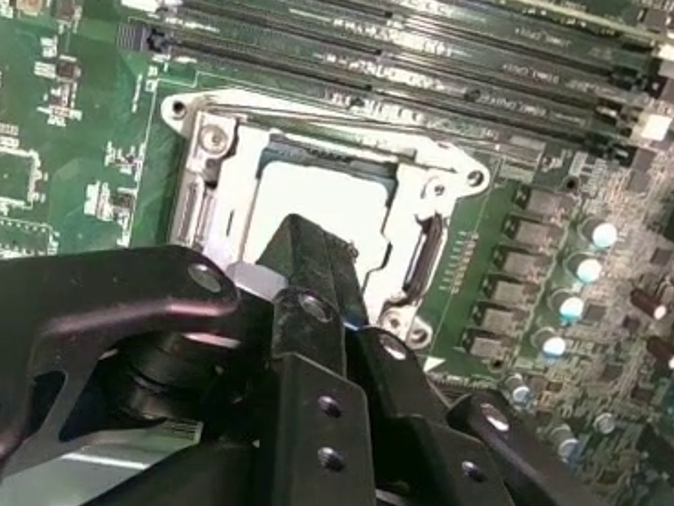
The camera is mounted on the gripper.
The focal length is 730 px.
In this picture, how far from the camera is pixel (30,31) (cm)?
20
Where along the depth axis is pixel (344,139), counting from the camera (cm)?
22
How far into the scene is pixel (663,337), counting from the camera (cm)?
27
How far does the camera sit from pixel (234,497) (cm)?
8
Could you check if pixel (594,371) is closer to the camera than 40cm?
yep
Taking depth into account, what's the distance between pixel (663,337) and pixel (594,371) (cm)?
3
